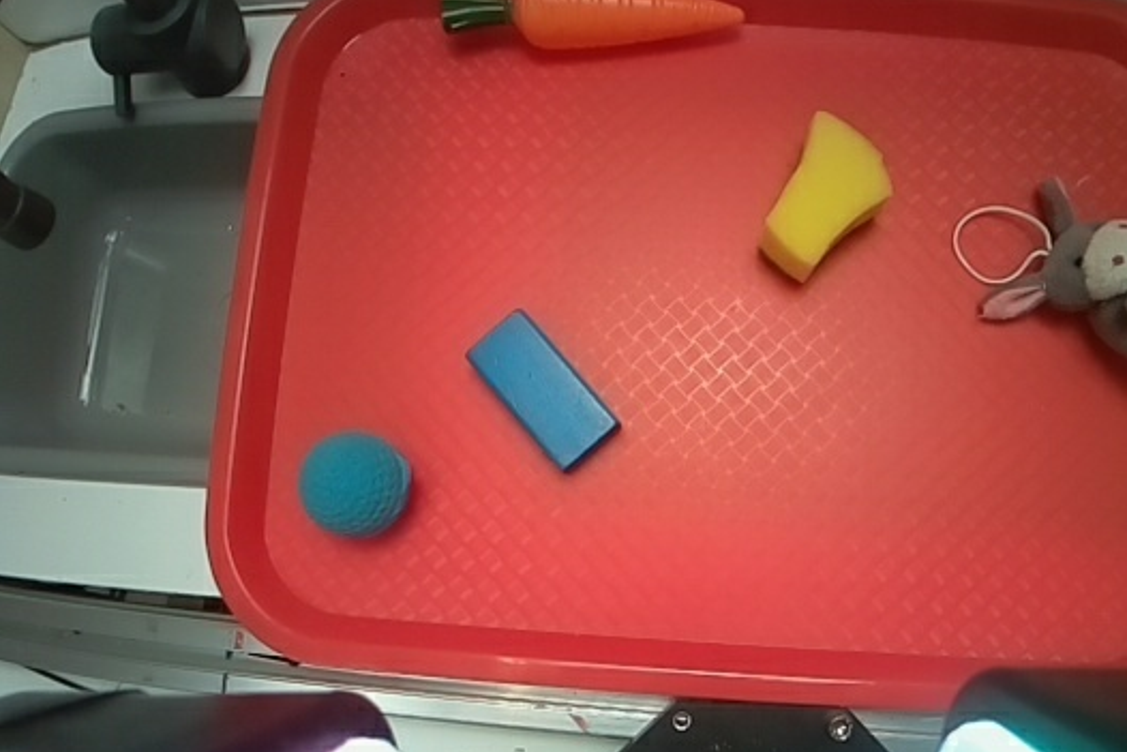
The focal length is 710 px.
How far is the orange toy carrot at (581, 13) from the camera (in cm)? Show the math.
Physical size: about 13.2 cm
Opposite edges: (440, 13), (742, 13)
Size in the image = 742 - 440 = 302 px
Depth = focal length * physical size / size in the image = 710 * 13.2 / 302 = 31.0 cm
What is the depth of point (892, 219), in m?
0.300
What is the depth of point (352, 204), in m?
0.306
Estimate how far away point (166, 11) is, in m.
0.282
